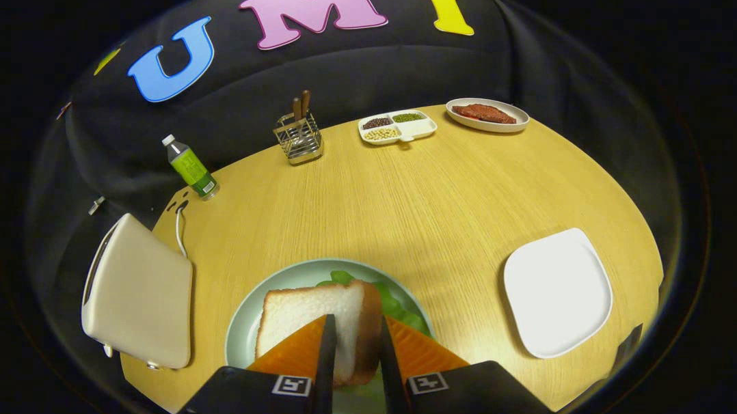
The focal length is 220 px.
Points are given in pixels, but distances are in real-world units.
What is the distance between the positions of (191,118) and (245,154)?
0.789ft

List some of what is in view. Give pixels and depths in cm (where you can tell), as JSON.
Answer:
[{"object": "plate", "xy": [240, 330], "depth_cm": 17.2}, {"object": "bread slice", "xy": [313, 312]}, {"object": "greens", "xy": [394, 302], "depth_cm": 18.2}]

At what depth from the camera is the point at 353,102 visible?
566 mm

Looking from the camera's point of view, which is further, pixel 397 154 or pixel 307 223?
pixel 397 154

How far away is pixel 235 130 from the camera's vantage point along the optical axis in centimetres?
54.2

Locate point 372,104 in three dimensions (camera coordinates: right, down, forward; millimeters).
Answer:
(15, -337, 580)

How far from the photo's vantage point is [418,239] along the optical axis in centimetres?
25.2

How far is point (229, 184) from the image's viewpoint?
478 millimetres

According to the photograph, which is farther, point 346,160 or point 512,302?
point 346,160

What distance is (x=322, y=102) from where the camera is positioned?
21.59 inches

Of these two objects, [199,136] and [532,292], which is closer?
[532,292]

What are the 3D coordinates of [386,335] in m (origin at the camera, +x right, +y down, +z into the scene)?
(0.012, 0.084, 0.108)

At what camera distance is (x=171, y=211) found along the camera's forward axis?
0.49 metres

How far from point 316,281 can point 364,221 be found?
0.11 meters

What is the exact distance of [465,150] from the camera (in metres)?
0.36

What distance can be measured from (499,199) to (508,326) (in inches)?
7.36

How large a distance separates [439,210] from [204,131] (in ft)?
2.24

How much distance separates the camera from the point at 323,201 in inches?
13.43
